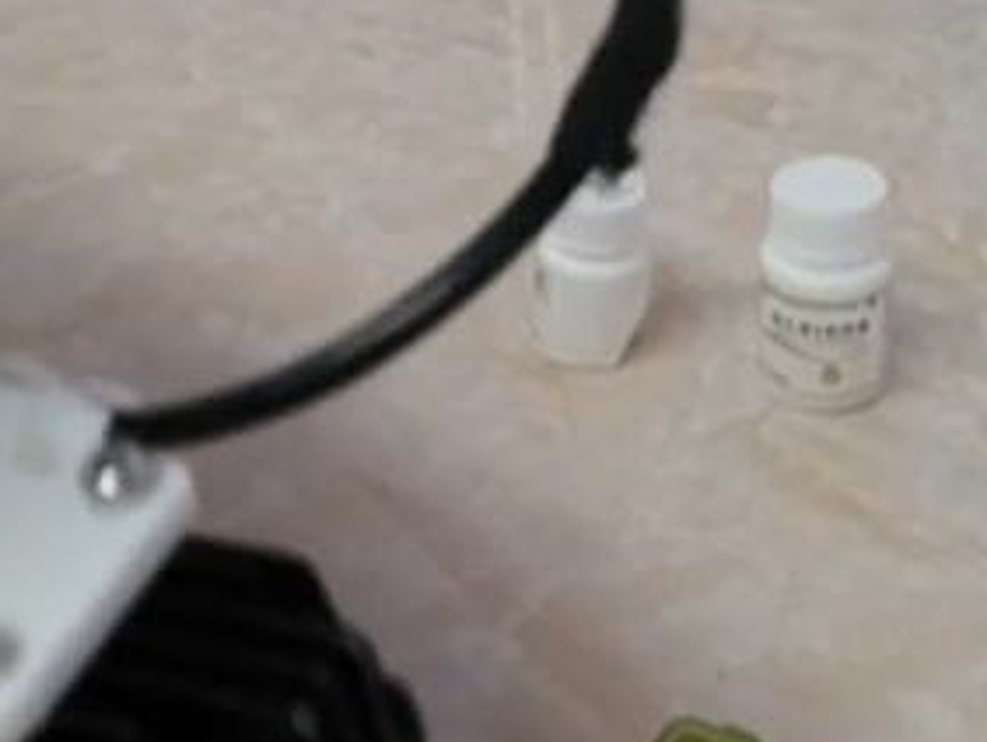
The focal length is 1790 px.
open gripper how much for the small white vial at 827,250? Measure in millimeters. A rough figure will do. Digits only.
30
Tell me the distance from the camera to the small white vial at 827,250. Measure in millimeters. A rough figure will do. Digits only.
424
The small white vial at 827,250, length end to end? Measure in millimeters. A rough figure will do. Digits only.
64
